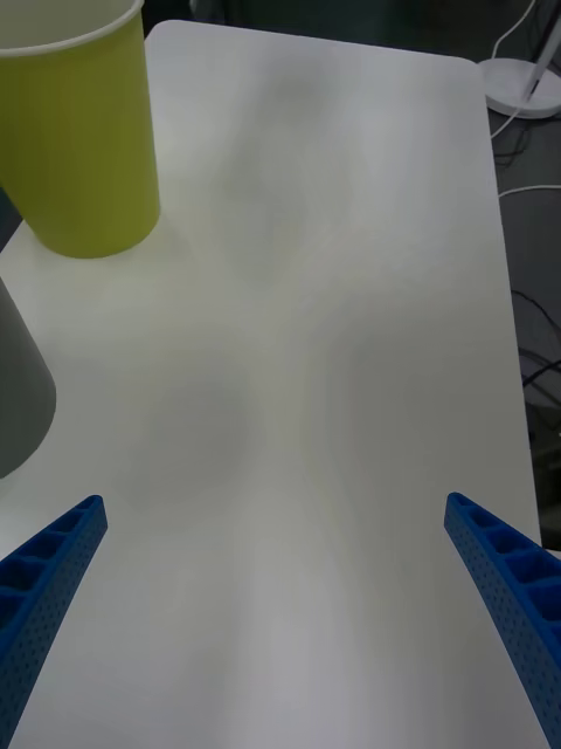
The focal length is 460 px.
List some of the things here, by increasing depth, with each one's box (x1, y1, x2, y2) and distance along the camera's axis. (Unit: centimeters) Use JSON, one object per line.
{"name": "yellow-green paper cup", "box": [0, 0, 159, 257], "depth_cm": 42.6}
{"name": "black cable", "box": [518, 346, 552, 365], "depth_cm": 135.6}
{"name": "black cable", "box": [493, 125, 532, 169], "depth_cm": 188.5}
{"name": "black cable", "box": [525, 0, 542, 61], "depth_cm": 236.5}

